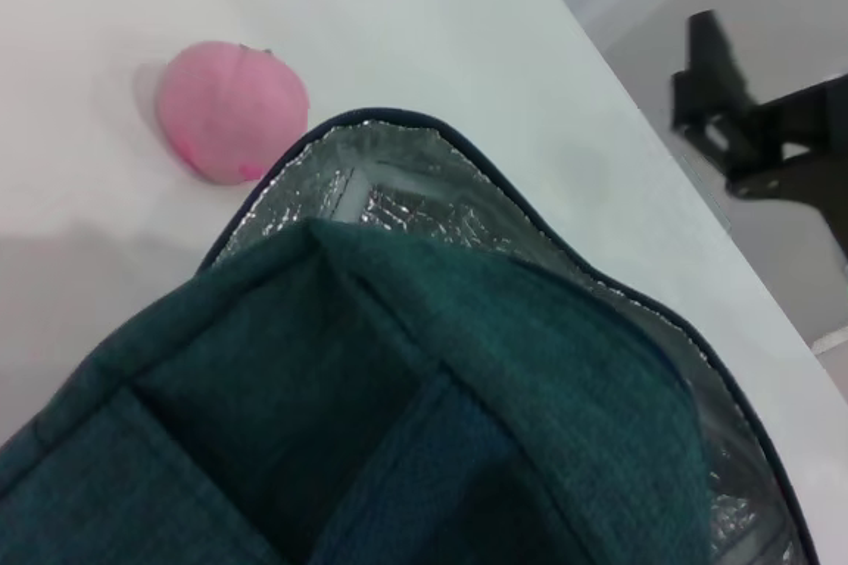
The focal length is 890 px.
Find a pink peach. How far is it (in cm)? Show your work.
Position in the image: (231, 112)
Edges: (181, 156), (274, 58)
Apparent size = √((274 − 181)² + (156 − 58)²) = 135 px
Physical size ≈ 6.1 cm
Depth = focal length × physical size ÷ apparent size = 890 × 6.1 ÷ 135 = 40.2 cm
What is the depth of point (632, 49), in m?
1.557
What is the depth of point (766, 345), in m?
0.719
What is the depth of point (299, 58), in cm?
49.6
